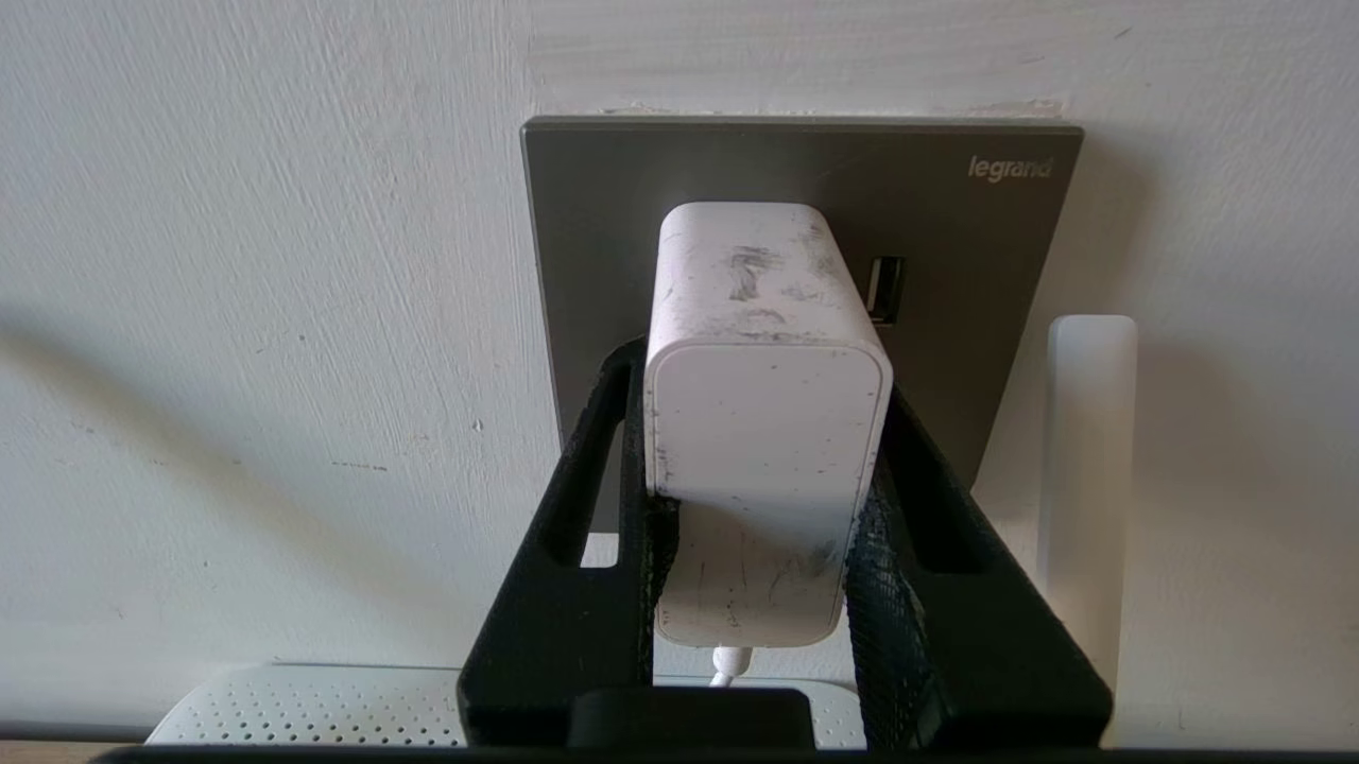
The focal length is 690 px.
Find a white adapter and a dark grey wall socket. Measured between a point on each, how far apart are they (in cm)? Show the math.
White adapter: at (767, 388), depth ≈ 8.8 cm
Dark grey wall socket: at (936, 194), depth ≈ 11.3 cm
Gap across the image ≈ 4.5 cm
Depth gap = 11.3 - 8.8 = 2.5 cm
Total distance = √(gap across the image² + depth gap²) = √(4.5² + 2.5²) = 5.1 cm
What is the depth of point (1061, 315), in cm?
13.4
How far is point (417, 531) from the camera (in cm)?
17.7
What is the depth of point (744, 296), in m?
0.093
